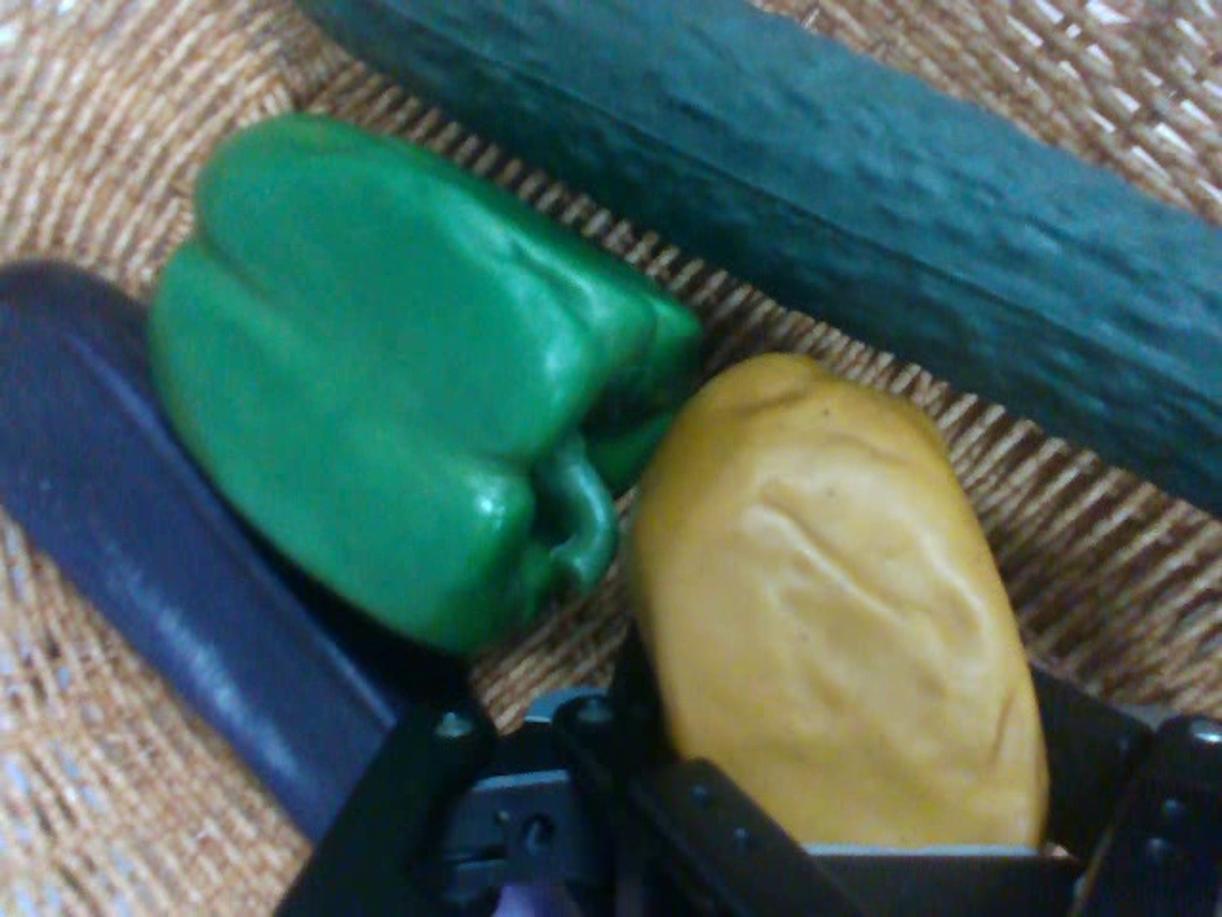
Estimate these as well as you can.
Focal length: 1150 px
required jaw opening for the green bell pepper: 3.1 inches.
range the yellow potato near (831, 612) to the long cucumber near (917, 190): 2.6 inches.
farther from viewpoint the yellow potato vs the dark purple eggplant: The dark purple eggplant.
